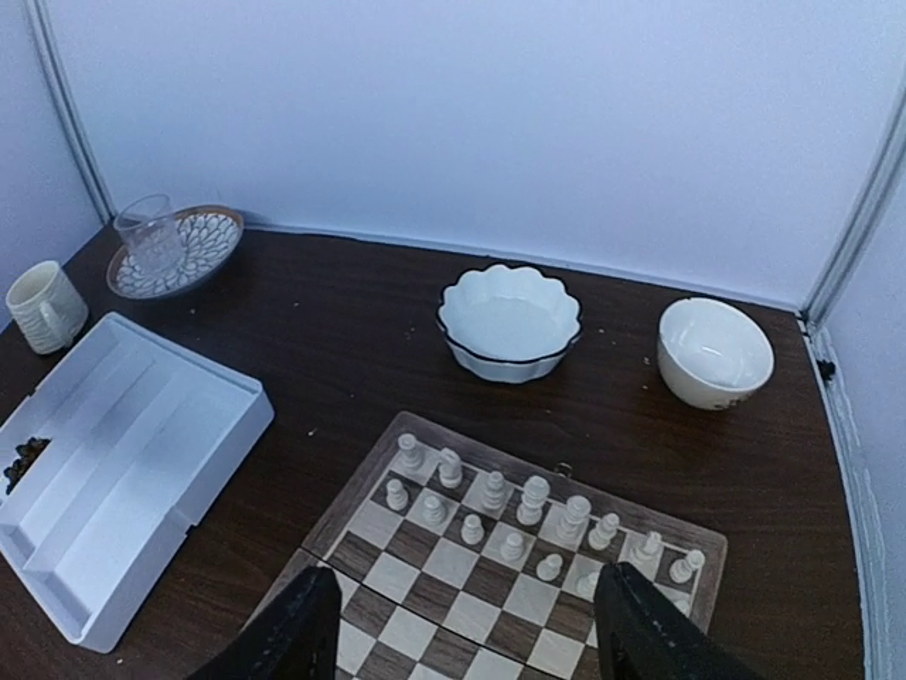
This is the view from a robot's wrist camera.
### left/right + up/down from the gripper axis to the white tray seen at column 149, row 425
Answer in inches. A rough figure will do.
left: 12 inches and down: 6 inches

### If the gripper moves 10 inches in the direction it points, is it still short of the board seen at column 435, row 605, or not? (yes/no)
no

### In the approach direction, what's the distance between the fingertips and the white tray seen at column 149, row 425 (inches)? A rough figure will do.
~11 inches

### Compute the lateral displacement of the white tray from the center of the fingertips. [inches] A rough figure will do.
left: 12 inches

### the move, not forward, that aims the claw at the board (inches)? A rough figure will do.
left: 1 inch and down: 8 inches

